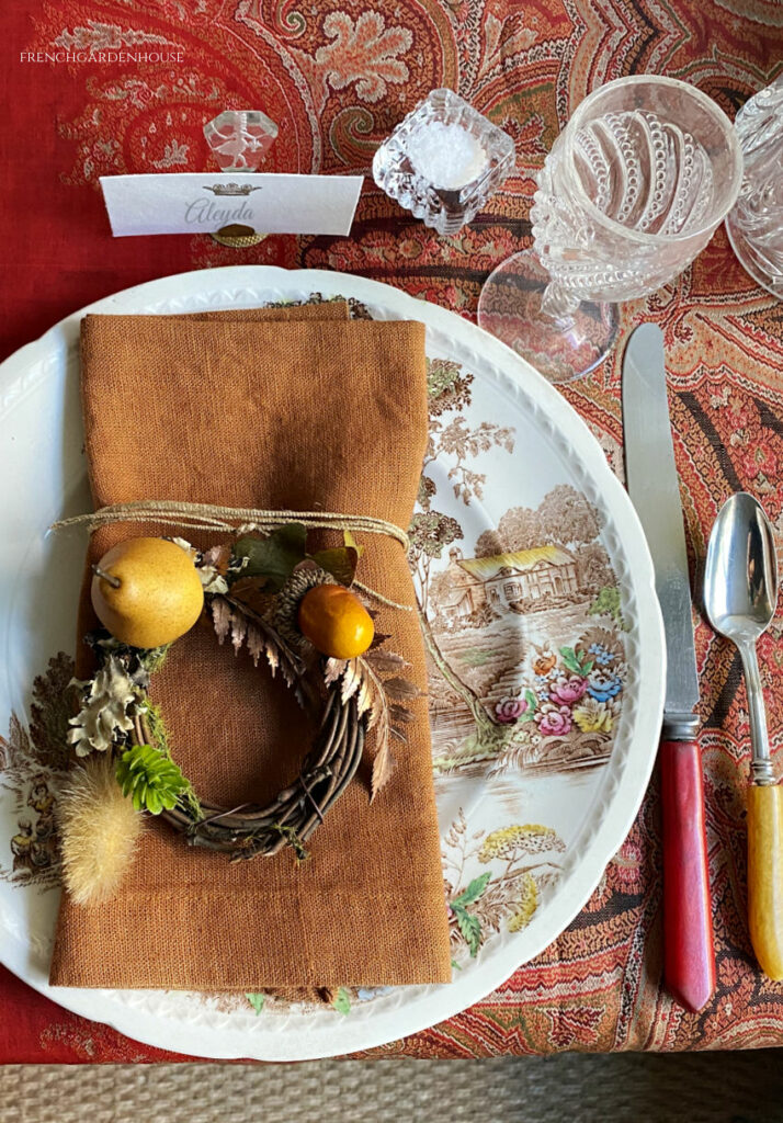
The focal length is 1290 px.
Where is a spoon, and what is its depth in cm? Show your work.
Pixel: (745, 626)
Edges: (735, 496), (775, 977)
Apparent span = sqrt((775 - 735)^2 + (977 - 496)^2) = 483 px
Physical span: about 17.0 cm
Depth = focal length * physical span / apparent span = 1290 * 17.0 / 483 = 45.4 cm
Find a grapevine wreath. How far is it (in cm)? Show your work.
Pixel: (254, 620)
Edges: (68, 883), (355, 519)
Apparent span = sqrt((355 - 68)^2 + (883 - 519)^2) = 464 px
Physical span: about 14.1 cm
Depth = focal length * physical span / apparent span = 1290 * 14.1 / 464 = 39.2 cm
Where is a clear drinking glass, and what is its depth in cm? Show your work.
Pixel: (613, 219)
Edges: (521, 354), (699, 91)
Apparent span = sqrt((699 - 521)^2 + (354 - 91)^2) = 318 px
Physical span: about 10.8 cm
Depth = focal length * physical span / apparent span = 1290 * 10.8 / 318 = 43.8 cm
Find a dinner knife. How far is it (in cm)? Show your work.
Pixel: (679, 666)
Edges: (645, 324), (695, 1009)
Apparent span = sqrt((695 - 645)^2 + (1009 - 324)^2) = 687 px
Physical span: about 23.7 cm
Depth = focal length * physical span / apparent span = 1290 * 23.7 / 687 = 44.5 cm
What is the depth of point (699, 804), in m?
0.44
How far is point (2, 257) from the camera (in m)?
0.45
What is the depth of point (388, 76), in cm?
48.0
